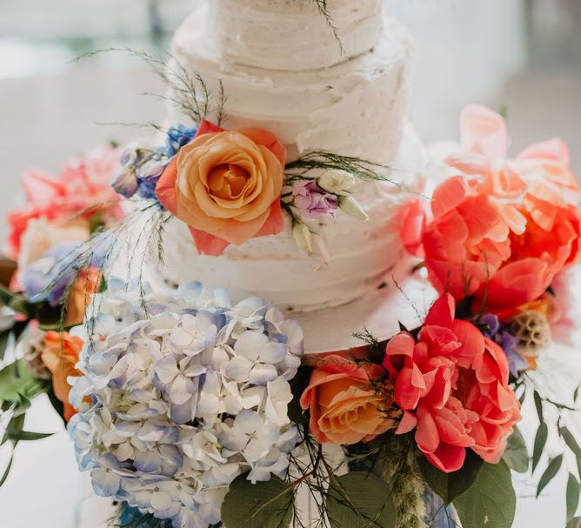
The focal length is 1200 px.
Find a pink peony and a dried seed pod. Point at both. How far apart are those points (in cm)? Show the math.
Pink peony: pixel (451, 389), depth: about 82.3 cm
Dried seed pod: pixel (530, 332), depth: about 87.8 cm
Offset across the image: about 7.4 cm
Depth offset = 87.8 - 82.3 = 5.5 cm
Total distance = sqrt(offset across the image^2 + depth offset^2) = sqrt(7.4^2 + 5.5^2) = 9.2 cm
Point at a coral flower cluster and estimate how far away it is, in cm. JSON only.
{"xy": [497, 218], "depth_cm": 85.2}
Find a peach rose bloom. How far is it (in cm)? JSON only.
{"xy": [225, 186], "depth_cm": 80.3}
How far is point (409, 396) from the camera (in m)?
0.81
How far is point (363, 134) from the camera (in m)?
0.86
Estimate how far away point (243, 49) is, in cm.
84.0
